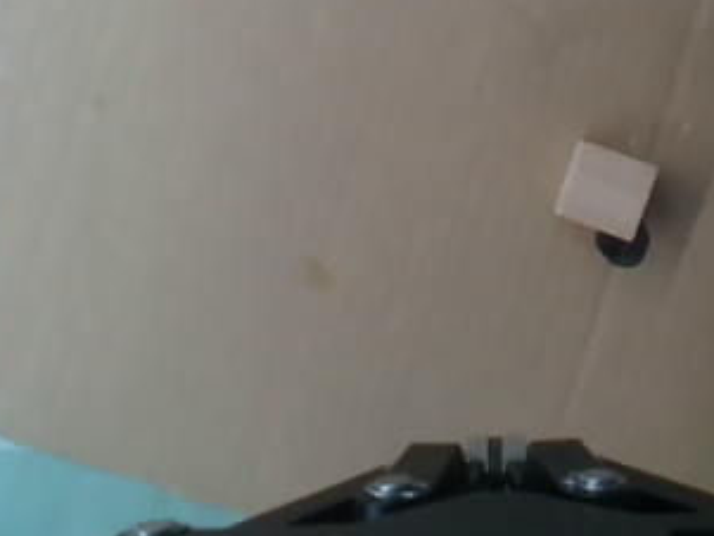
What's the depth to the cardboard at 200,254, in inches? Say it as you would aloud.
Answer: seventeen inches
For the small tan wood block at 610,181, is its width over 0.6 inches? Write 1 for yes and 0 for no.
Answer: 1
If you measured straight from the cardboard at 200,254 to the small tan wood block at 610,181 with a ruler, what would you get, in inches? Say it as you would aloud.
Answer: seven inches
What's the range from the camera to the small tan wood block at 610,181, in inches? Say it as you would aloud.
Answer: fifteen inches
